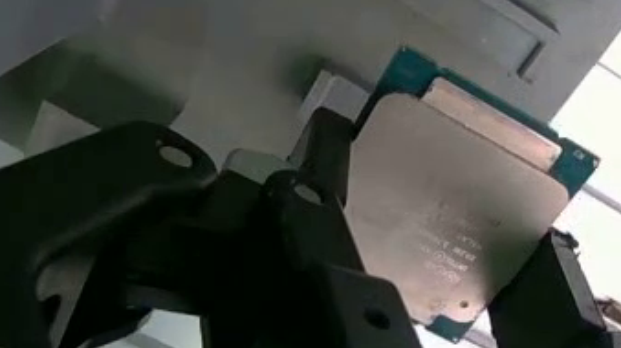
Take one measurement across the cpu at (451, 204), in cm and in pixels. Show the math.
True size ≈ 4.2 cm
Endpoints: (352, 144), (530, 253)
Size in the image = √((530 - 352)² + (253 - 144)²) = 209 px
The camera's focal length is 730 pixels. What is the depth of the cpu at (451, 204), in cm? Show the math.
Distance = focal length · true size / size in the image = 730 · 4.2 / 209 = 14.7 cm
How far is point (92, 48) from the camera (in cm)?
23.8
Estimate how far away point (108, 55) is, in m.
0.239
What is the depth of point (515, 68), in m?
0.225
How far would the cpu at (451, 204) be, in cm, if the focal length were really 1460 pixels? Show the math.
Distance = focal length · true size / size in the image = 1460 · 4.2 / 209 = 29.3 cm
